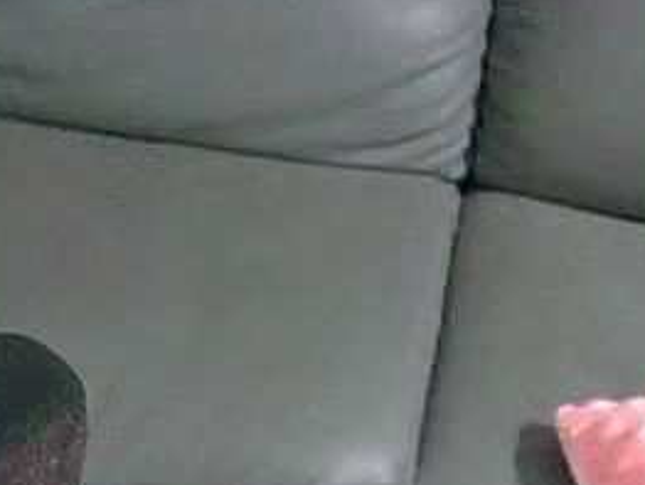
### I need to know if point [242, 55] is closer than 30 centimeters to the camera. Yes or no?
no

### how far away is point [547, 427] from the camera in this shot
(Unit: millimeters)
Somewhere near 501 millimeters.

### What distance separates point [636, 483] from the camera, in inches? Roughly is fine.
16 inches.

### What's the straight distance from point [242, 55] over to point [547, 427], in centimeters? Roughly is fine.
31 centimeters or so.

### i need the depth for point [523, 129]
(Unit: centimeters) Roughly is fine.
Roughly 68 centimeters.

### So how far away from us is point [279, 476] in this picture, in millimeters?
Point [279, 476] sits about 465 millimeters away.

